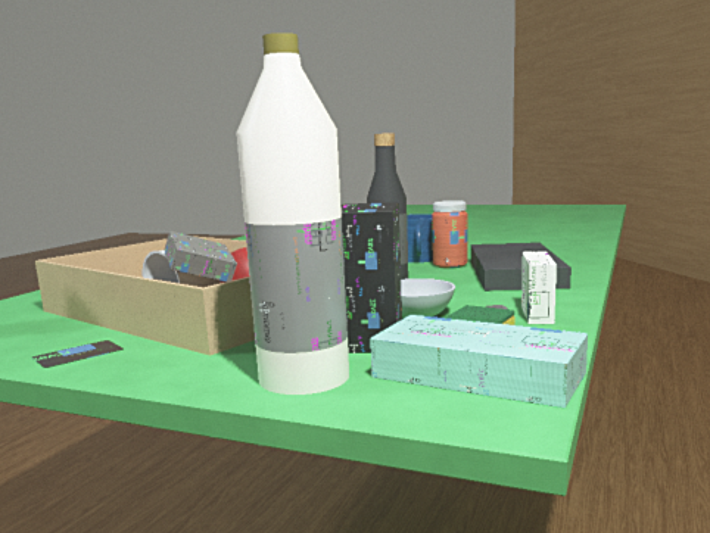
Question: Please give distance of the bowl at (x=427, y=302) from the box at (x=199, y=256). (Unit: centimeters)
Answer: 28.8

Question: How far off is pixel (x=271, y=184) from whoever took this picture (centimeters)?
Answer: 53.7

Question: distance from camera to the card at (x=77, y=354) (centimeters)?
Answer: 72.1

Question: How far back from the lens is the bowl at (x=427, y=302) (centimeters)?
Answer: 76.5

Question: How long would a straight line from the card at (x=77, y=354) to pixel (x=271, y=184) be (centimeters)?
Answer: 34.9

Question: The box at (x=199, y=256) and pixel (x=386, y=379): which is further from the camera?
Answer: box at (x=199, y=256)

